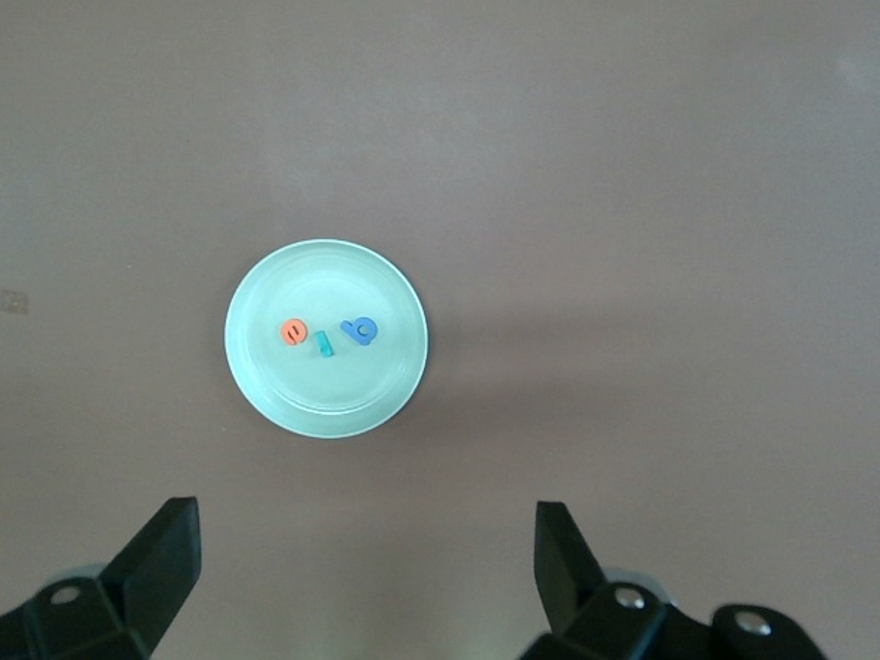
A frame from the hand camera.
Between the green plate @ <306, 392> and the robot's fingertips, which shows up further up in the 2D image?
the green plate @ <306, 392>
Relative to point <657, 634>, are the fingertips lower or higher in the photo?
higher
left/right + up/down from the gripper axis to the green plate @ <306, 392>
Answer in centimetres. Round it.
left by 9, then down by 7
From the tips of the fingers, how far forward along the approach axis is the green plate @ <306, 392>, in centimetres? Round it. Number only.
42
